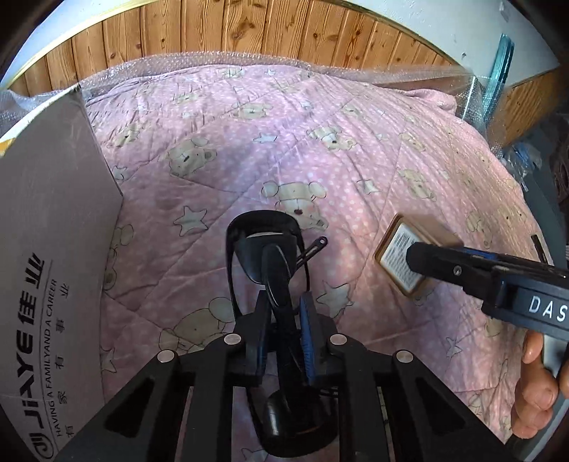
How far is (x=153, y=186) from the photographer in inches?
6.87

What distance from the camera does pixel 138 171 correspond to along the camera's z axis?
0.183 metres

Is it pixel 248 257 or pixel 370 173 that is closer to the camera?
pixel 248 257

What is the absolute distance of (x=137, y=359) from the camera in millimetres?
103

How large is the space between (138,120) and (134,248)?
0.232 metres

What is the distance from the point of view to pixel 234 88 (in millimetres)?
311

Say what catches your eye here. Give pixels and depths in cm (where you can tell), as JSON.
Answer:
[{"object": "pink bear quilt", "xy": [320, 160], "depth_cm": 22.3}, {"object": "cardboard box", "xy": [53, 256]}]

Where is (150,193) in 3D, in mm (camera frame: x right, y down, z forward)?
(-123, -43, 170)

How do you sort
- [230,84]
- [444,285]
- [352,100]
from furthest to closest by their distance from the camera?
[352,100] → [230,84] → [444,285]

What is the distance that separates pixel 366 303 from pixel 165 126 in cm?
30.4

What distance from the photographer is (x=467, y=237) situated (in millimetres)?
206

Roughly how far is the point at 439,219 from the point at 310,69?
1.545 feet

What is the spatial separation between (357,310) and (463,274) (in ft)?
0.261

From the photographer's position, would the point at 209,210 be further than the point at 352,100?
No

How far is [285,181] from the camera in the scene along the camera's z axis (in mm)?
199

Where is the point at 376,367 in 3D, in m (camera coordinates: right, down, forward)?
(0.033, 0.046, 0.065)

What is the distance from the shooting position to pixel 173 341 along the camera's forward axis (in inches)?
4.55

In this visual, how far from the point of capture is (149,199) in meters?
0.167
